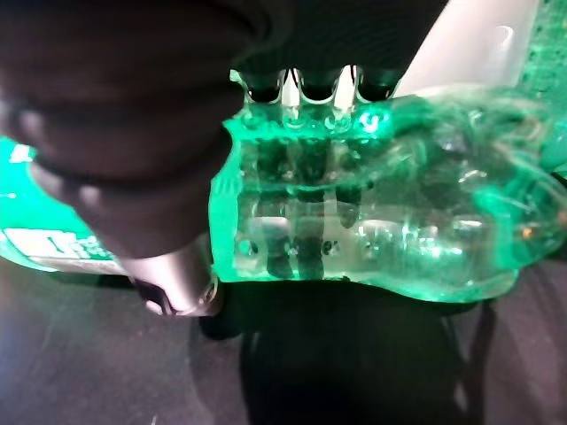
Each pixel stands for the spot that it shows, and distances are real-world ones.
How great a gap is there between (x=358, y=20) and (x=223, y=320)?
0.431 ft

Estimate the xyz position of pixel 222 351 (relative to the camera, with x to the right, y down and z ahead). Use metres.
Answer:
(-0.023, 0.061, 0.137)

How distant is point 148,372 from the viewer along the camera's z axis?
0.135m

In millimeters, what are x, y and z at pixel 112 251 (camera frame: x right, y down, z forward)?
(-42, 7, 74)

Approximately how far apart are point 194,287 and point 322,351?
3.03 inches

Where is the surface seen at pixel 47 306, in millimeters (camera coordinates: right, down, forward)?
(-123, 45, 155)

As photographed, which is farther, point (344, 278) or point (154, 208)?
point (344, 278)

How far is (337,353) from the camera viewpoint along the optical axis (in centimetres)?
13.3

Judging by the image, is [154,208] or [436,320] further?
[436,320]

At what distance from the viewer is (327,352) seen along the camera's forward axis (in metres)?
0.134

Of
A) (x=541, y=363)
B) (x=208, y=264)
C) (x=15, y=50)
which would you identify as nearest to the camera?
(x=15, y=50)

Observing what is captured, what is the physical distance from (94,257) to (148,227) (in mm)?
75

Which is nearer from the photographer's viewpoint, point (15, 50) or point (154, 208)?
point (15, 50)

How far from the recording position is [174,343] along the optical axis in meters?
0.140

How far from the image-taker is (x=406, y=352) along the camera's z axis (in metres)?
0.131

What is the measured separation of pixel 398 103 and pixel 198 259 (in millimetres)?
99

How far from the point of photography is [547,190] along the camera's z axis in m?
0.092

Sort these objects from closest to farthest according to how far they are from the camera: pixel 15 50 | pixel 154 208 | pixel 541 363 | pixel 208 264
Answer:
pixel 15 50 < pixel 154 208 < pixel 208 264 < pixel 541 363

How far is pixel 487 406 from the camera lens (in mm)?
118

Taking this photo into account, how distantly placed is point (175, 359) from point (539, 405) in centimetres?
16.1

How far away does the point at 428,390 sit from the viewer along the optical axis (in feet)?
0.403

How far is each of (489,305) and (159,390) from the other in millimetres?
163

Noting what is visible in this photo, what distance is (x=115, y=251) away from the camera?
7.3cm
